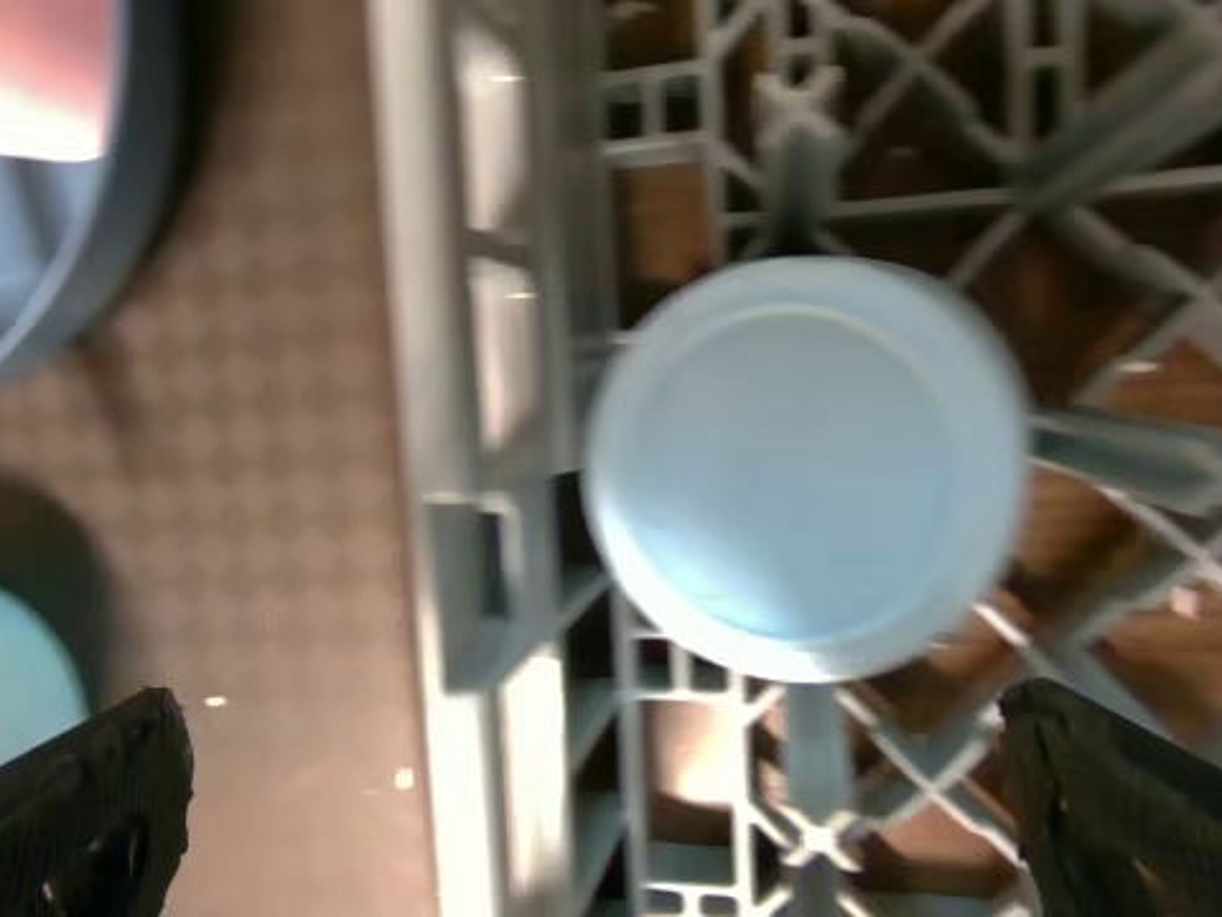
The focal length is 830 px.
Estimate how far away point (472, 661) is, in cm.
13.4
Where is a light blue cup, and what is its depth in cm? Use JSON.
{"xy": [808, 441], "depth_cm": 10.5}
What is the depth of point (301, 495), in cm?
24.2
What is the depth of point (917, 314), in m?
0.101
